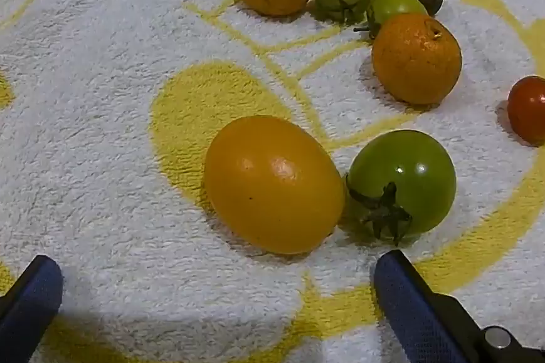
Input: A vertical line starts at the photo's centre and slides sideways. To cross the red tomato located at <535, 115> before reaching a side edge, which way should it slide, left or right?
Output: right
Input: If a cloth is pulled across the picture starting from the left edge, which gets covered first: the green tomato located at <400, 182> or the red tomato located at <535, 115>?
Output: the green tomato
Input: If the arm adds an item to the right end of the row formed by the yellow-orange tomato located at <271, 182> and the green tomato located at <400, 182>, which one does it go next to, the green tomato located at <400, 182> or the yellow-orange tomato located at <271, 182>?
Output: the green tomato
